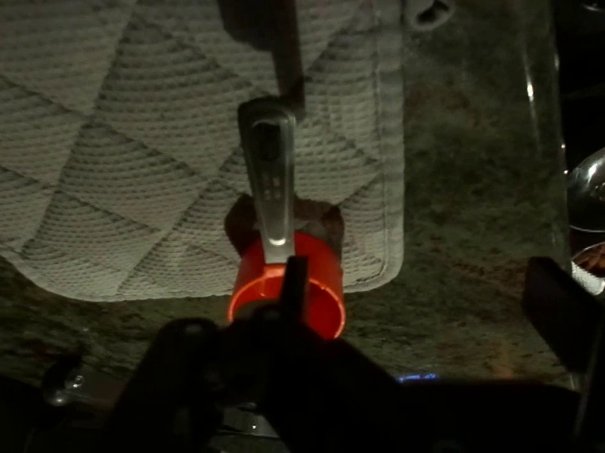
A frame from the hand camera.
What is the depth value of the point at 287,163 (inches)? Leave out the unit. 6.5
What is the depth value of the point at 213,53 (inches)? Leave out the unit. 5.7
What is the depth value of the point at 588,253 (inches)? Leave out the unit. 17.4
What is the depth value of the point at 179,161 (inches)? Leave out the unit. 7.2
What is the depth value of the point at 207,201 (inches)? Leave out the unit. 7.9
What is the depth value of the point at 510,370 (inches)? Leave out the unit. 14.8
